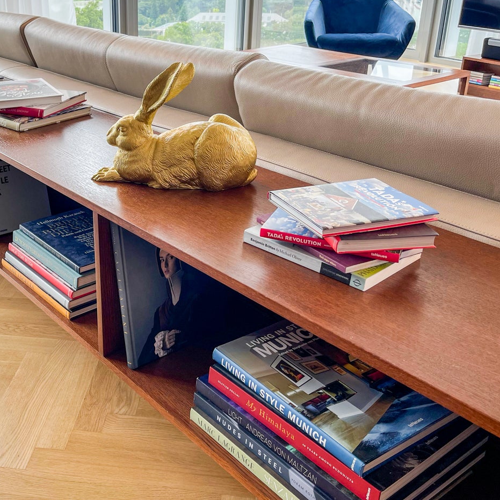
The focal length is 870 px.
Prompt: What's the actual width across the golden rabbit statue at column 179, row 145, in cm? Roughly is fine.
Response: About 28 centimeters.

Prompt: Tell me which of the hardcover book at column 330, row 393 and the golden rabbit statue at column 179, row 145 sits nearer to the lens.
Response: The hardcover book.

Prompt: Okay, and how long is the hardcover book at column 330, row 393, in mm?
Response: About 360 millimeters.

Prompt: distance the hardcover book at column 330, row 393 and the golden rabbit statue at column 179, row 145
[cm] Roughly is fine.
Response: About 53 centimeters.

